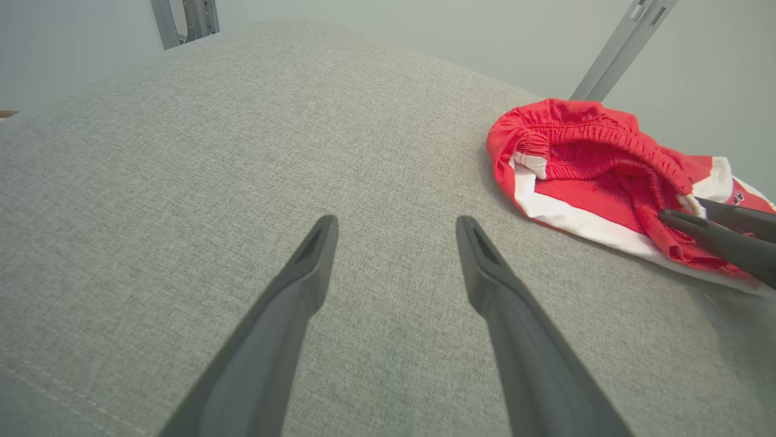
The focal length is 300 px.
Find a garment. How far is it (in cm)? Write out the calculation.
Position in the image: (588, 176)
Edge pixels: (614, 247), (652, 139)
Span in the image = √((652 - 614)² + (247 - 139)²) = 114 px
Actual span ≈ 8.1 cm
Depth = focal length · actual span / span in the image = 300 · 8.1 / 114 = 21.3 cm
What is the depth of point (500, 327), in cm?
7.6
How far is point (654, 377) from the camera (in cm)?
15.0
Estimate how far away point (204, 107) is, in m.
0.210
